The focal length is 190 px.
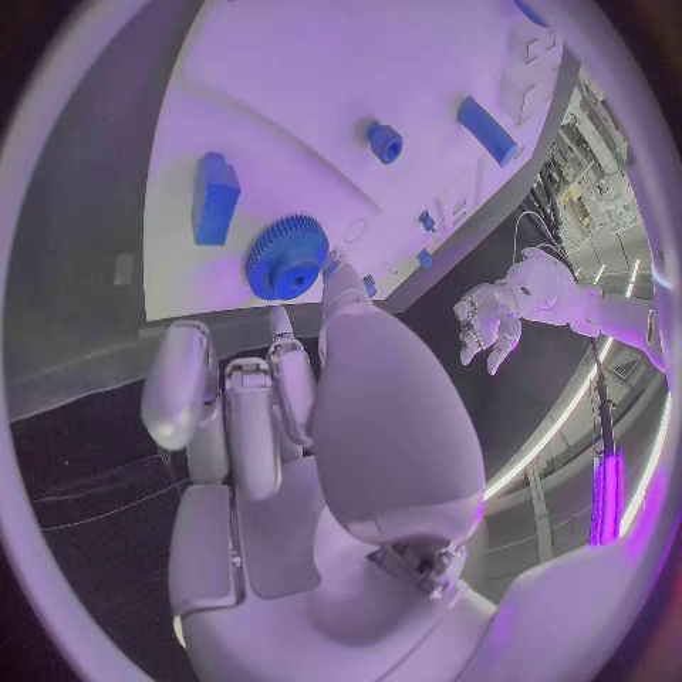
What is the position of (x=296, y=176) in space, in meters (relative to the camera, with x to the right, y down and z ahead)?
(-0.020, -0.070, 0.086)

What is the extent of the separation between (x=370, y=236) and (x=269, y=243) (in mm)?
108

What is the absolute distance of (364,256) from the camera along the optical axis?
20.0 cm

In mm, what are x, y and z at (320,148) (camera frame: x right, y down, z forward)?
(-6, -69, 69)

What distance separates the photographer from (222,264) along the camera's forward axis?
10.3cm

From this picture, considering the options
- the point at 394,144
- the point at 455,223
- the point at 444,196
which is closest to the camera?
the point at 394,144

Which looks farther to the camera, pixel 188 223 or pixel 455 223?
pixel 455 223

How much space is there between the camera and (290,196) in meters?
0.095

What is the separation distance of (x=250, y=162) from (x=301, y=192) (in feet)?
0.117

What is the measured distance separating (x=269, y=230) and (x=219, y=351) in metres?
0.134

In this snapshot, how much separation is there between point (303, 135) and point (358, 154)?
0.033 meters

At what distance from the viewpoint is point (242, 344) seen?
0.209m

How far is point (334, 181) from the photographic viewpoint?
102 millimetres

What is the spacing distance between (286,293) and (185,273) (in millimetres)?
67

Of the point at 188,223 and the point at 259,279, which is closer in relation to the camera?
the point at 188,223

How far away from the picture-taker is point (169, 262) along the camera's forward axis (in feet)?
0.244

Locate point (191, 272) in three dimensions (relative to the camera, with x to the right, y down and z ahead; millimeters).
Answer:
(-83, -32, 90)

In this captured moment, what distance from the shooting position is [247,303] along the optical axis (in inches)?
5.94

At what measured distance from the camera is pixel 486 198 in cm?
23.0

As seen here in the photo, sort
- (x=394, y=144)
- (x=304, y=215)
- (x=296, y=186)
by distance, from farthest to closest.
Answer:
(x=304, y=215) → (x=296, y=186) → (x=394, y=144)

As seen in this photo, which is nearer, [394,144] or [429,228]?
[394,144]

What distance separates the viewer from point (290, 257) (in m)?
0.112

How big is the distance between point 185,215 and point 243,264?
0.171 feet
